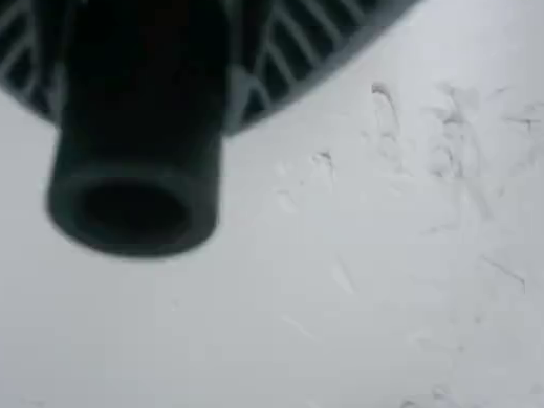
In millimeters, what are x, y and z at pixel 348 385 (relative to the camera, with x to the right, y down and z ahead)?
(38, 91, 236)

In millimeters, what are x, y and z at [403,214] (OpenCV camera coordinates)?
(66, 6, 240)

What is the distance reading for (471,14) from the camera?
0.788 feet

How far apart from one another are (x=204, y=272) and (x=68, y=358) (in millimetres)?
80

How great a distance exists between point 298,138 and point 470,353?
13.8cm

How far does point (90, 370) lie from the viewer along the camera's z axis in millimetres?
236

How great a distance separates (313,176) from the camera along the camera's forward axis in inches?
9.45

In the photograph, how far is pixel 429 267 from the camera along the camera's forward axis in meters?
0.239

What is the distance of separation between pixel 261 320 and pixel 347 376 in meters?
0.051

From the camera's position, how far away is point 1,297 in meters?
0.237

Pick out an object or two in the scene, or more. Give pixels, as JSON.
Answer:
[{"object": "black sleeve", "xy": [136, 168]}]

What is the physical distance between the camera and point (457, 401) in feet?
0.776

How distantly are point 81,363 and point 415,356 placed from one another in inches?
6.59

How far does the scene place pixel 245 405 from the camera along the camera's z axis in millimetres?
235

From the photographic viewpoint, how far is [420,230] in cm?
24.0
